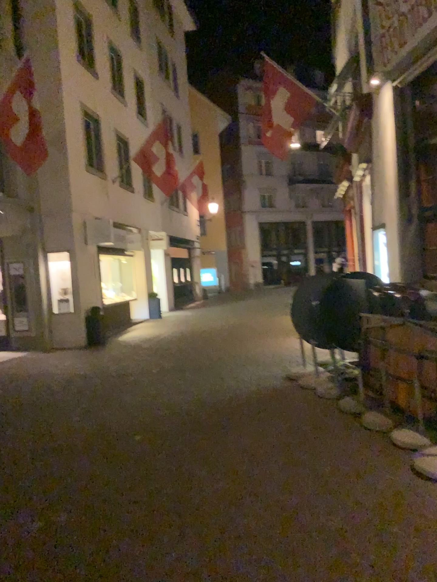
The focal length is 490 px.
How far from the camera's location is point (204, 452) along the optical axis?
12.6 feet

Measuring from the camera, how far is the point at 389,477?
3.07 metres

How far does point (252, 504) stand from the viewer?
9.71 feet

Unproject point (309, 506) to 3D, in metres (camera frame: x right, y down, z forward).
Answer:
(0.54, 1.31, 2.85)

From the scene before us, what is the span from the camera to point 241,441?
13.1ft

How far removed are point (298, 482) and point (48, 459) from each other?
7.31ft

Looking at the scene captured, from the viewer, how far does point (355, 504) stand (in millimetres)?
2803

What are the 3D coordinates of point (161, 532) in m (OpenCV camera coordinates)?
(-0.32, 1.43, 2.81)

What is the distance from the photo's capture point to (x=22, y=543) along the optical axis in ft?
9.51

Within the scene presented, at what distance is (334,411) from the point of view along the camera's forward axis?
438cm

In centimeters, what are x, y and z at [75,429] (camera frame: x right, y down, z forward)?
(-143, 146, 487)

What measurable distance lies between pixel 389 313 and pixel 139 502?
108 inches

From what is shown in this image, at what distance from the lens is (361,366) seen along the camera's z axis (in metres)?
4.75

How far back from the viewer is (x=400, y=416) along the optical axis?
12.7ft
